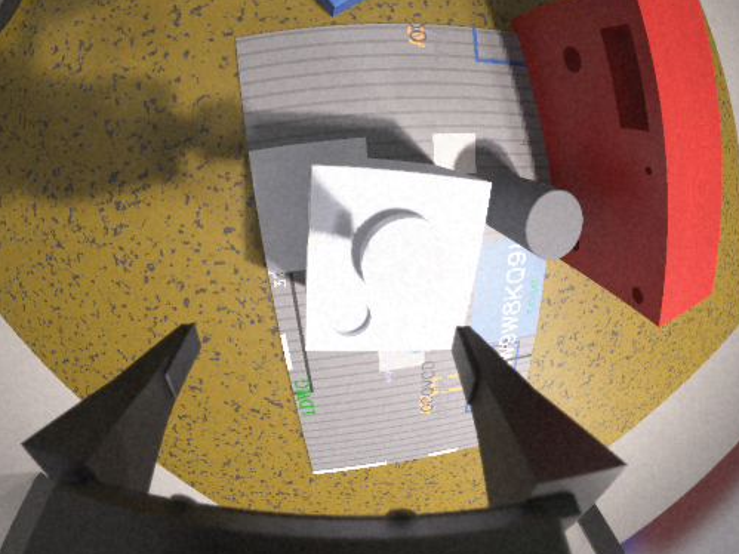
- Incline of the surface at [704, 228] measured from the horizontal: 0 deg
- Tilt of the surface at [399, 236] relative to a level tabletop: 0 deg
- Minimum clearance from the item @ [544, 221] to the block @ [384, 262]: 1.3 in
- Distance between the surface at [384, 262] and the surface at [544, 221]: 3.9 in
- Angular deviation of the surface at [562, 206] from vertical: 90 deg
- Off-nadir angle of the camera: 24 deg
